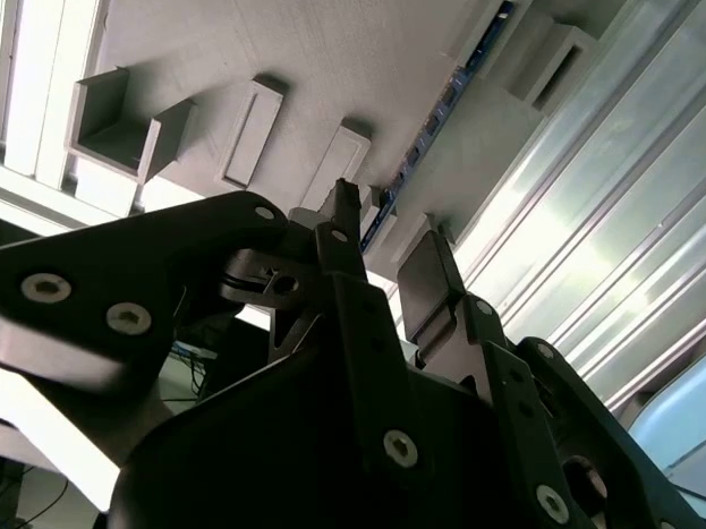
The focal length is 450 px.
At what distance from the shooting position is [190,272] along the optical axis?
92 millimetres

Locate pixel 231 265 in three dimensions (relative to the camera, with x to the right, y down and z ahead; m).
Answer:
(-0.028, 0.000, 0.103)

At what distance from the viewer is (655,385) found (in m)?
0.320

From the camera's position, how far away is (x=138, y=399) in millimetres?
69

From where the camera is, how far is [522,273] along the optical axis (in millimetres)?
280

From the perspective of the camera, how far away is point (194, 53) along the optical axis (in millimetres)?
212

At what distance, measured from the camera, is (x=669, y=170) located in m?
0.243

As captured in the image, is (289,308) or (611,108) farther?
(611,108)

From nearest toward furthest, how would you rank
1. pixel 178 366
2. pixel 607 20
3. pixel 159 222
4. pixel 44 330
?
pixel 44 330 → pixel 159 222 → pixel 607 20 → pixel 178 366

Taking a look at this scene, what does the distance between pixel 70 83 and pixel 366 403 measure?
24.2 centimetres

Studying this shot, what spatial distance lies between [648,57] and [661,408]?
221mm

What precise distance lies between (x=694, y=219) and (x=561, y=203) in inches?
3.15

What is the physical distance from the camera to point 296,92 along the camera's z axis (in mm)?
220

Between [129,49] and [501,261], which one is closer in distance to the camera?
[129,49]

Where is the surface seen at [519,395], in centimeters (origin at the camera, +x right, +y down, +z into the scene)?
(3.4, 2.7, 9.1)

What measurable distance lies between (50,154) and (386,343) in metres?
0.251

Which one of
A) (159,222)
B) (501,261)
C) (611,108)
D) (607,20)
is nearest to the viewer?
(159,222)

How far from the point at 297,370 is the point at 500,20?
0.171 metres

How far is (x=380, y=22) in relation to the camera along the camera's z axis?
20.3 cm

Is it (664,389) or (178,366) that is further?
(178,366)

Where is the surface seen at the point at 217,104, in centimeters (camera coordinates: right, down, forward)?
(-6.9, -8.1, 22.4)

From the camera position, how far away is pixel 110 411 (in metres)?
0.066

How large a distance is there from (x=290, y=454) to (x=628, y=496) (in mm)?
70
